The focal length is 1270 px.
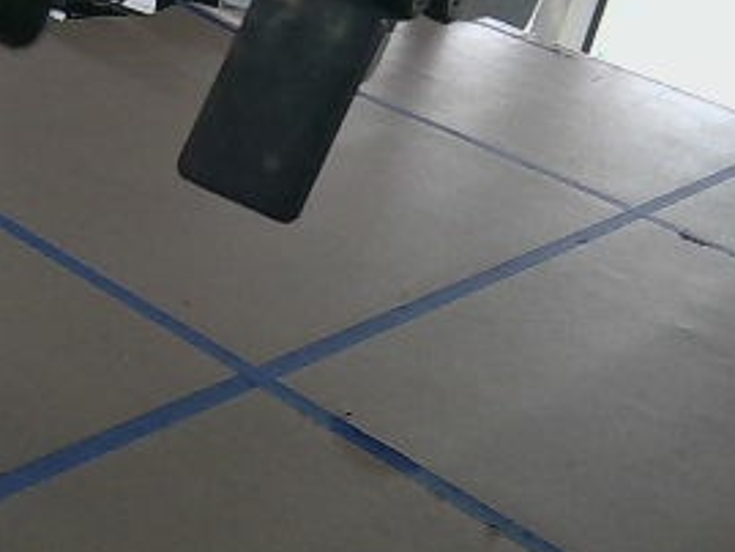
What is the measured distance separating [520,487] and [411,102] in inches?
19.47

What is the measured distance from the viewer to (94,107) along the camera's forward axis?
75.0 cm

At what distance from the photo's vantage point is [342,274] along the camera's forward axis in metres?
0.629

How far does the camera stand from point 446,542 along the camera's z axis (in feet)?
1.458

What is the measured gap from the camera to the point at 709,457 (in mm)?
558

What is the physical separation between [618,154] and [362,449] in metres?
0.526

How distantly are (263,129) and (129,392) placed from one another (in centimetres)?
27.5

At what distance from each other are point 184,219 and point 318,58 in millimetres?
429

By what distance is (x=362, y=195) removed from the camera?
0.737 metres

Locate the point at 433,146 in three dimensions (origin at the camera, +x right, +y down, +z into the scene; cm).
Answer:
(4.3, -8.7, 85.8)

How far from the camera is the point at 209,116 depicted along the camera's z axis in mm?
220

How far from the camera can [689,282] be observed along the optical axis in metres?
0.750

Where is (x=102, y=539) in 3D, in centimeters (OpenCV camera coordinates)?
(-8.3, 8.3, 39.1)

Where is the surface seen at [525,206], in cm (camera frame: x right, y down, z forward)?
(9.6, -4.3, 79.4)

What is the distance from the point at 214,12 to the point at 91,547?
2.312ft

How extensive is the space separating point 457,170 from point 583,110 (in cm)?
25.5

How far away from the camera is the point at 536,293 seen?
672 mm

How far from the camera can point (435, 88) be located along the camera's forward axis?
38.93 inches
